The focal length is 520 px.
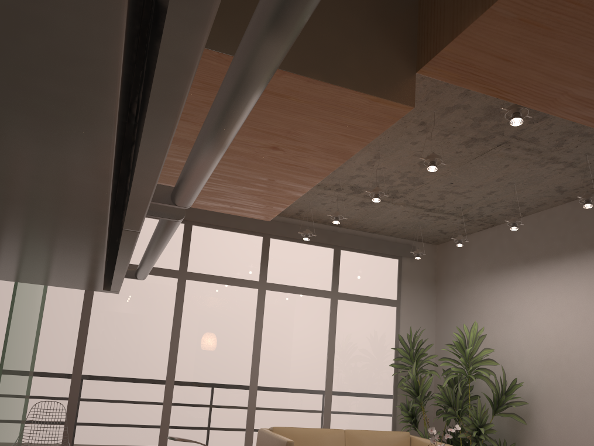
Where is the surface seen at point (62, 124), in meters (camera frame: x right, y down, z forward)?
(-0.14, -0.06, 0.31)

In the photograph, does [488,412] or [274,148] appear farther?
[488,412]

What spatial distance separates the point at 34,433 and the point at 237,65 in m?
5.85

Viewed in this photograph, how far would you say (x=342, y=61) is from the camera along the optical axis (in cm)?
234

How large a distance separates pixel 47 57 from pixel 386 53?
2358 millimetres

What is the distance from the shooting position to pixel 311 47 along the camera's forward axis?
7.53 feet

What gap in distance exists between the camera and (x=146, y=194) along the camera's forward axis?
0.43 m

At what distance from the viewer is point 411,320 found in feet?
23.8

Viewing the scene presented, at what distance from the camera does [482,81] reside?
98.4 inches

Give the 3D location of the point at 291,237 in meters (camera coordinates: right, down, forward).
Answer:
(-0.08, 0.20, 6.87)

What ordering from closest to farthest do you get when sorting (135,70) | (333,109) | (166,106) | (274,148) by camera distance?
(166,106) < (135,70) < (333,109) < (274,148)

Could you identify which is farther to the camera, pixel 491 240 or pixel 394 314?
pixel 394 314

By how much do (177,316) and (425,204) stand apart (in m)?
3.21

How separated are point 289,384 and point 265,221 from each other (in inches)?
83.4

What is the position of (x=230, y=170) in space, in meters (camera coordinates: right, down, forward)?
(-0.42, -0.33, 3.33)

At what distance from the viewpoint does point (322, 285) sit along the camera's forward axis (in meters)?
6.88

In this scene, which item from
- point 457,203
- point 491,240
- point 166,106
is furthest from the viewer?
point 491,240

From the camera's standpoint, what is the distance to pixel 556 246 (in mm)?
5637

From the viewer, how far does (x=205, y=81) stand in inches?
92.2

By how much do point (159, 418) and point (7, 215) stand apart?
582 centimetres

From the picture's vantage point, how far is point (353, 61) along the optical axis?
2.36m

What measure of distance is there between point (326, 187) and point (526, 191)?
2.07 m

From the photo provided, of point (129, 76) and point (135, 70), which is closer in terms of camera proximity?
point (129, 76)
